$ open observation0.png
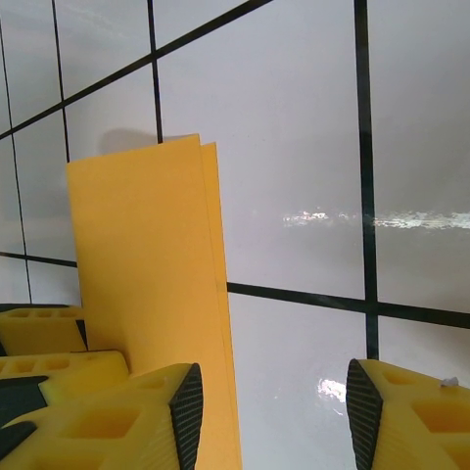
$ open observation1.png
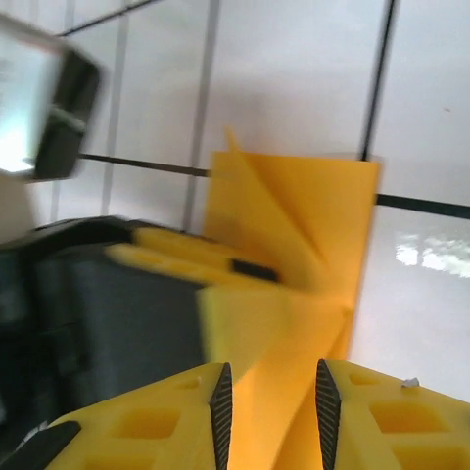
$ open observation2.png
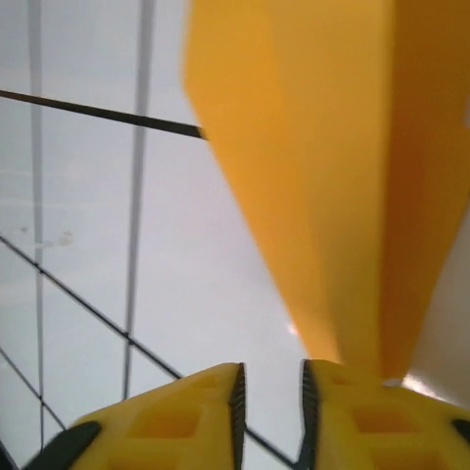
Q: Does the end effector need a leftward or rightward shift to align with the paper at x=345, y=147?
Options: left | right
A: right
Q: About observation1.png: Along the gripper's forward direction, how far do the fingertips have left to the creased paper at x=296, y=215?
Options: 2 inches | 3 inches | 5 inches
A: 3 inches
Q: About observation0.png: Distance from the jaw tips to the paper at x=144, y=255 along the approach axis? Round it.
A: 3 inches
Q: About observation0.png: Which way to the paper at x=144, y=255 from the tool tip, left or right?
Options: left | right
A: left
